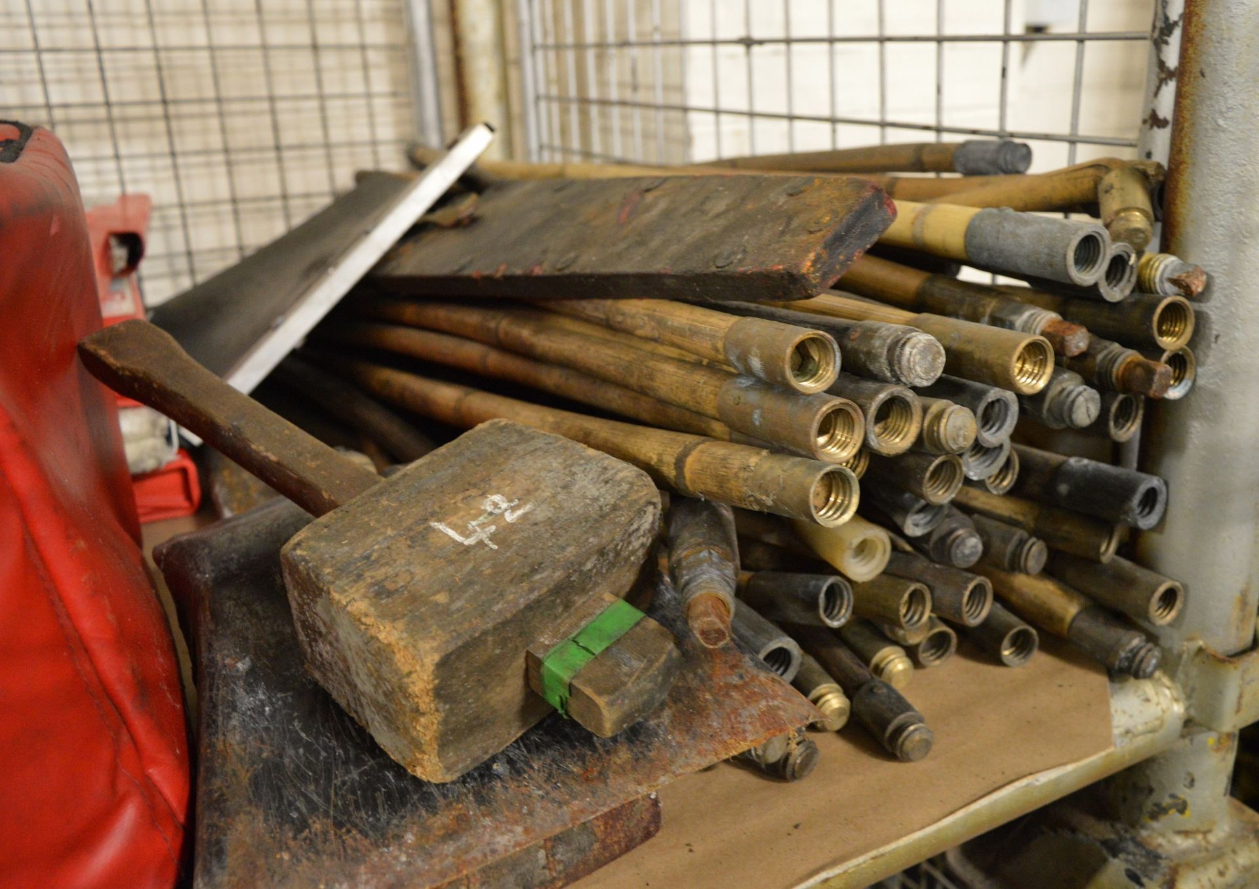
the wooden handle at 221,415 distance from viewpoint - 71.7 cm
